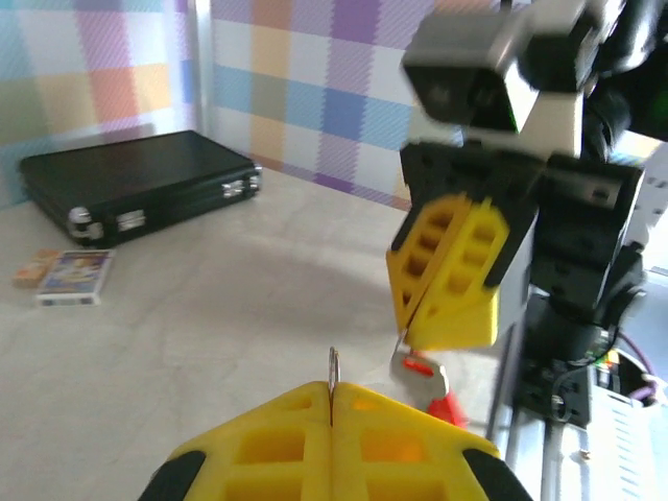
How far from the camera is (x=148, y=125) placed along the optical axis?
832 millimetres

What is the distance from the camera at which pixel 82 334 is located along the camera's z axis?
1.368 feet

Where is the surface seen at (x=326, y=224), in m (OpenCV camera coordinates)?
(-0.003, -0.044, 0.664)

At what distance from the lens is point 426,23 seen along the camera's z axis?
0.149 metres

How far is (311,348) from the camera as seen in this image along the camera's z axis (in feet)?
1.434

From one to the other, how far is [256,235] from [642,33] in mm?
505

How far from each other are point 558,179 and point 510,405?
302mm

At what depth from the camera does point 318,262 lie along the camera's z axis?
0.574 meters

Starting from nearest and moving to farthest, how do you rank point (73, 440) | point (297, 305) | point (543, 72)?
point (543, 72), point (73, 440), point (297, 305)

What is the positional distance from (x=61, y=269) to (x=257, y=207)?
1.003ft

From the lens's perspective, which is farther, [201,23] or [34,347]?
[201,23]

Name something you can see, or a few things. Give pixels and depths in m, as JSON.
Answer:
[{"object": "key", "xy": [422, 367], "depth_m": 0.171}]

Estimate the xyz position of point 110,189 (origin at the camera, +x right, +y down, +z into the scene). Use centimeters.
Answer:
(-29.1, -8.4, 54.4)

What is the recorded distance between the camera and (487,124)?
15.8cm

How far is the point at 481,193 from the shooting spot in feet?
0.570

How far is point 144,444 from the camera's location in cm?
32.8

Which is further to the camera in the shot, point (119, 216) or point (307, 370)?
point (119, 216)

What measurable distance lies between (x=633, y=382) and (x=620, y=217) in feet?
1.261
